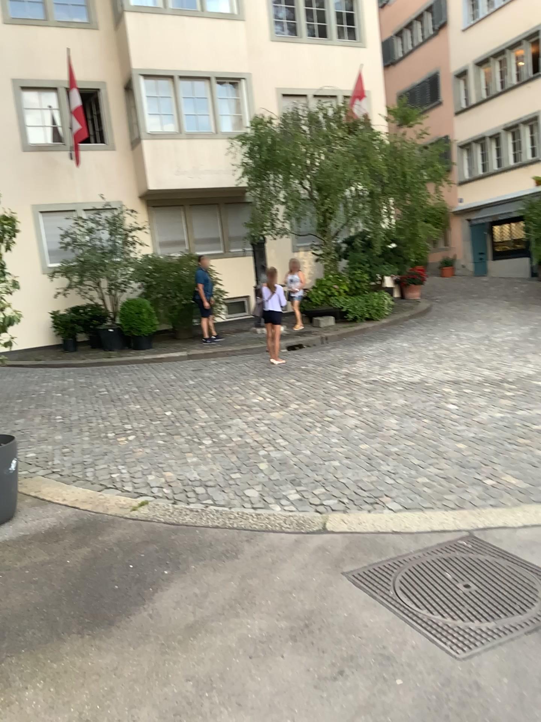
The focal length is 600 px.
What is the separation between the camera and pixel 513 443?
15.9ft

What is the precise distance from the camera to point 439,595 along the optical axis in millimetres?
2717

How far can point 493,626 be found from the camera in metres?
2.45

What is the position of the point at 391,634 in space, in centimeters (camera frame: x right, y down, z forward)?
(49, 112, 243)

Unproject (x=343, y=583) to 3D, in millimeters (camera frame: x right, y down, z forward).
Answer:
(348, 1084, 2893)

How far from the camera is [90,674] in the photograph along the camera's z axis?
91.0 inches

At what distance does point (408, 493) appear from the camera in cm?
408

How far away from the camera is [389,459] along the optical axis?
4.76 metres

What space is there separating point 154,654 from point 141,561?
930 mm

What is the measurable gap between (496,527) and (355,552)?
2.87 ft

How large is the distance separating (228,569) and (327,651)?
0.90 metres

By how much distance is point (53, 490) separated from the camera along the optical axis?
453 cm

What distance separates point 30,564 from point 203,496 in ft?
4.20

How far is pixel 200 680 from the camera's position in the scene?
2223mm

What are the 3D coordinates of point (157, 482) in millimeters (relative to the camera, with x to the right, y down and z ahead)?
(-873, 946, 4602)

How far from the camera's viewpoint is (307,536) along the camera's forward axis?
351 centimetres
